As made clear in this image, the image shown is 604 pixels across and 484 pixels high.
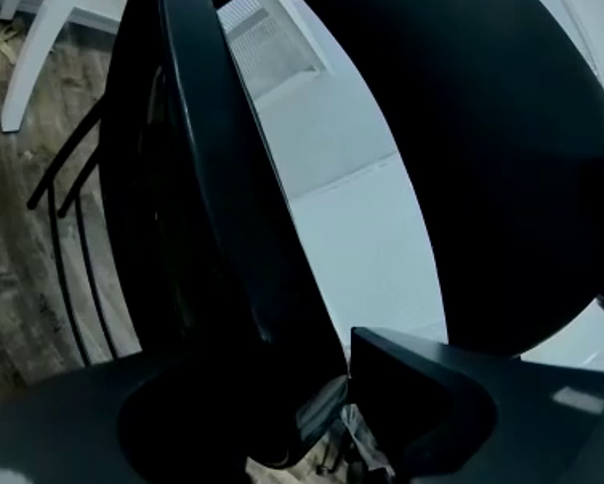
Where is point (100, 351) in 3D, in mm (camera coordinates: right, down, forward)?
(-532, 307, 514)

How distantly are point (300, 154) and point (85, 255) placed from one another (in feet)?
3.768

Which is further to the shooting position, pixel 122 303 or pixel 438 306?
pixel 438 306

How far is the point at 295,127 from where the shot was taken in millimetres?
1294

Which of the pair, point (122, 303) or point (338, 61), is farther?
point (338, 61)

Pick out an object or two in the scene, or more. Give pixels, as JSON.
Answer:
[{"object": "seat", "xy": [197, 177]}, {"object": "backrest", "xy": [471, 125]}]

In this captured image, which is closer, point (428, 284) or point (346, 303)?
point (428, 284)

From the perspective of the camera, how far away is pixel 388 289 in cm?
153.9

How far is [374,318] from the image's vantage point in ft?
5.438

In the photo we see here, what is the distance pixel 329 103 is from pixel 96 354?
4.764ft

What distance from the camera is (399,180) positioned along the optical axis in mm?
1261

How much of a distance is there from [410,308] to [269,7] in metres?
1.739

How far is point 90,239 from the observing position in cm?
57.0

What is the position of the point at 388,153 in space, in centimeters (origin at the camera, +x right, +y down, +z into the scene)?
(47.8, -48.3, 122.0)

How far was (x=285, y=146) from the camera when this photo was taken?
135.3 cm

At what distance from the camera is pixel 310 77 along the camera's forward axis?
1.133 m

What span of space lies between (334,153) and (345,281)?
2.745 feet

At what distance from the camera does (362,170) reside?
4.250 feet
